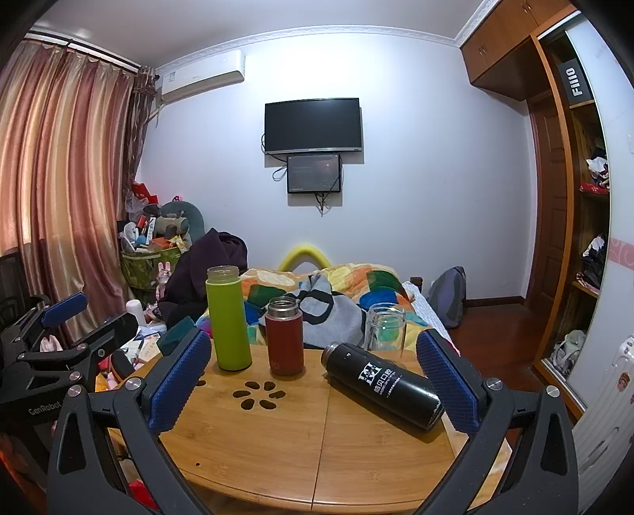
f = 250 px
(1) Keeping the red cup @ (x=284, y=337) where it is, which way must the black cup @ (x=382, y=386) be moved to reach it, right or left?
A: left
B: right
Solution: A
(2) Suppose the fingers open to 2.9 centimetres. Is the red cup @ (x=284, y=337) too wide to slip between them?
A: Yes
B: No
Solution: A
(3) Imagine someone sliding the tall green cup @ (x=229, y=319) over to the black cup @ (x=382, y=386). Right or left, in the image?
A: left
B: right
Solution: B
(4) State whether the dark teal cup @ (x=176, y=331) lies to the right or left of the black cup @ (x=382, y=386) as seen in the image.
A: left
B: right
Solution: A
